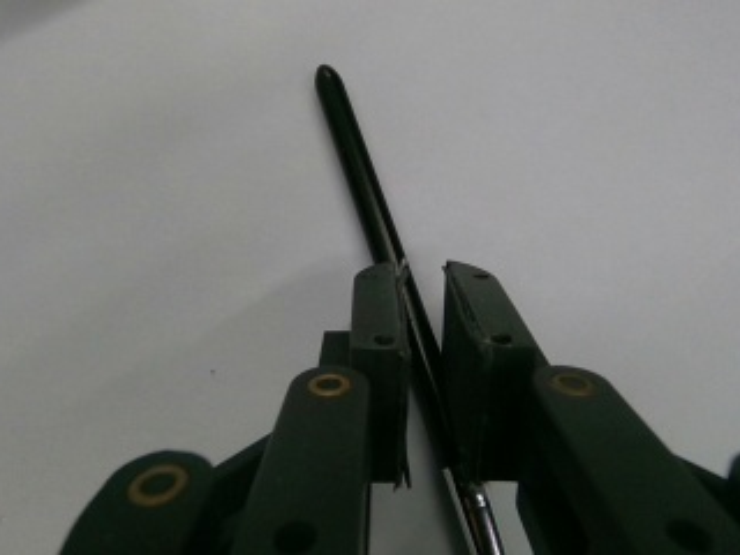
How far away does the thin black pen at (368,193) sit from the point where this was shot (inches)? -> 4.8 inches
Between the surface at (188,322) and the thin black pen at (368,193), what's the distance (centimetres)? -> 5.1 centimetres
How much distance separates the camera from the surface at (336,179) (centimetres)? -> 12.5 centimetres
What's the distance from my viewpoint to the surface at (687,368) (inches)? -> 4.5 inches
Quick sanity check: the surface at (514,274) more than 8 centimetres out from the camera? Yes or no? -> yes
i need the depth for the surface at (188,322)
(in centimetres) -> 11.1 centimetres
